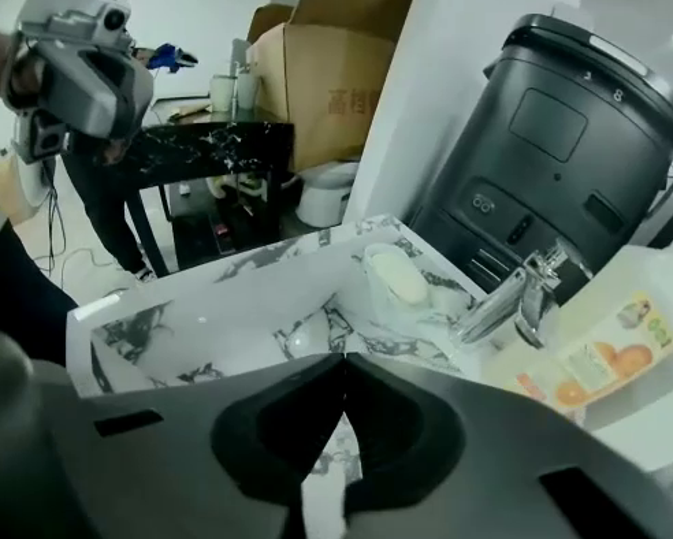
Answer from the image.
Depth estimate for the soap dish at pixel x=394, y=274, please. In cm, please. 29.8cm
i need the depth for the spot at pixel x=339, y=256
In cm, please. 28.7cm
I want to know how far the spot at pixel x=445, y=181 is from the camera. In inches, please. 21.1in
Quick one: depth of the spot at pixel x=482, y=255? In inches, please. 19.3in
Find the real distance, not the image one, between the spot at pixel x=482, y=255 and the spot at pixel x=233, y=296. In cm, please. 58.2cm
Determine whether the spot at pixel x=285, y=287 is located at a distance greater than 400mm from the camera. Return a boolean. false
